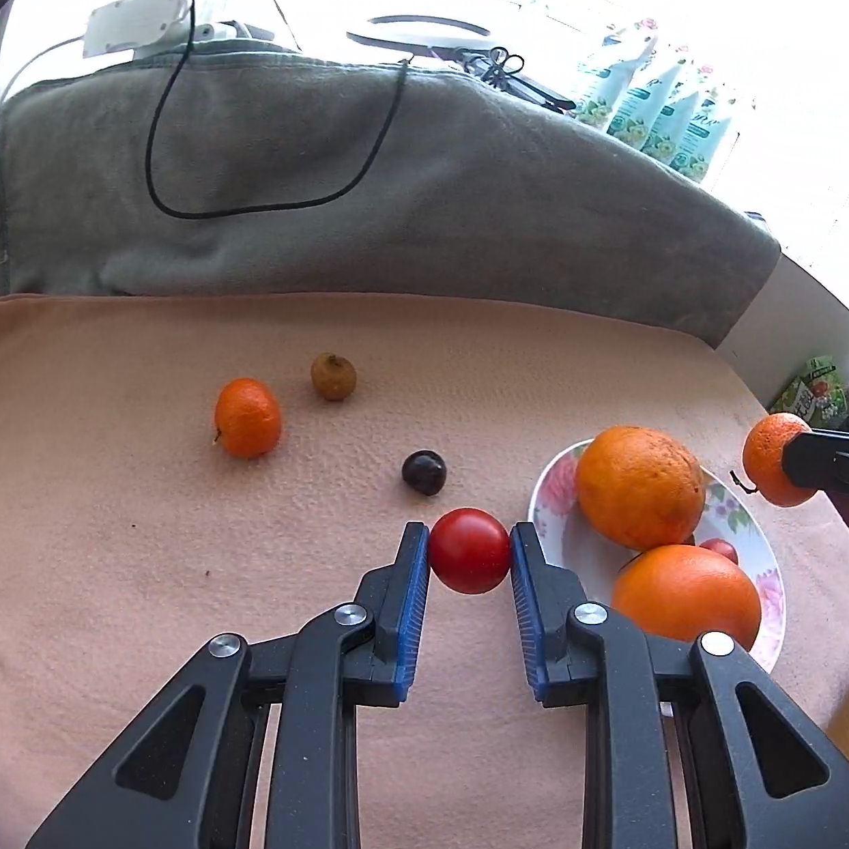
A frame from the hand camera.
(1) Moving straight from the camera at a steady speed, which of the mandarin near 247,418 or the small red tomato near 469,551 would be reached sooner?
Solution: the small red tomato
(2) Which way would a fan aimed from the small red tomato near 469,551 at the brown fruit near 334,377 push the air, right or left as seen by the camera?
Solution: left
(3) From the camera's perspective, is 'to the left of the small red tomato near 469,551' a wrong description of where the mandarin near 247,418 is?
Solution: no
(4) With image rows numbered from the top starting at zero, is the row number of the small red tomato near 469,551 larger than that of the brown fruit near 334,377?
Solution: yes
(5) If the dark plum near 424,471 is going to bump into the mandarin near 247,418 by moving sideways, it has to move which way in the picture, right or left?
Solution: left
